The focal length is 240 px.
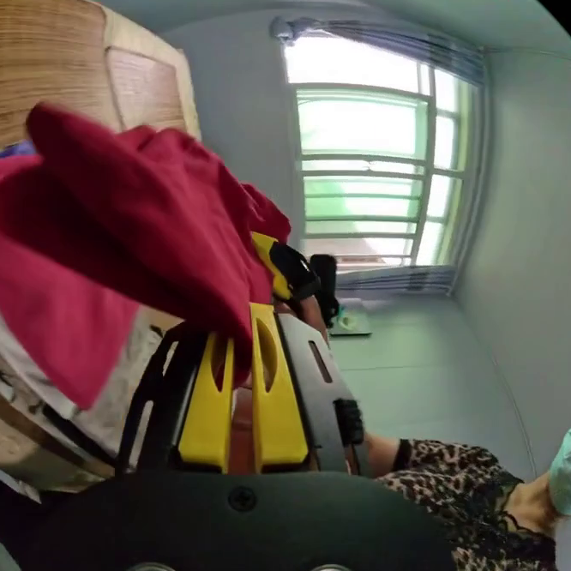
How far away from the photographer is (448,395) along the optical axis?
1.990 metres

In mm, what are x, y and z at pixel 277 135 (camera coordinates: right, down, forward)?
(-24, -1320, 1939)

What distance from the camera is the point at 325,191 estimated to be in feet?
8.008

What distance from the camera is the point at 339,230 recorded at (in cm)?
274.2

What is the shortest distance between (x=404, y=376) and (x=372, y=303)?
1.110m

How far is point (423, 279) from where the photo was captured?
2958 millimetres

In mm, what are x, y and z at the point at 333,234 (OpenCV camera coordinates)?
(557, -589, 2780)

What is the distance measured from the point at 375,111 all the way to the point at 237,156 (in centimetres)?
136.4

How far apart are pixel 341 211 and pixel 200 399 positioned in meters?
2.740

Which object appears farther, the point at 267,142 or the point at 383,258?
the point at 383,258

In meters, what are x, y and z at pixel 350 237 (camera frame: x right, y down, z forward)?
(0.766, -0.560, 2.808)

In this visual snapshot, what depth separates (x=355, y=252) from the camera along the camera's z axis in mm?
2939

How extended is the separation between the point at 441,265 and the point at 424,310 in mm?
614

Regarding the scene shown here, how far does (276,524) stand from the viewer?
0.117ft

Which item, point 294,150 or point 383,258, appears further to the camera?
point 383,258

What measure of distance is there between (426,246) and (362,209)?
106.9cm

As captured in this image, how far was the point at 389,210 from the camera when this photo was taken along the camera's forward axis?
258.7 centimetres

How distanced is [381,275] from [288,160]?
5.696ft

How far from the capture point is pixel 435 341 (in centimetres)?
252.2

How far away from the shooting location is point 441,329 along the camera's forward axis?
263.8 cm
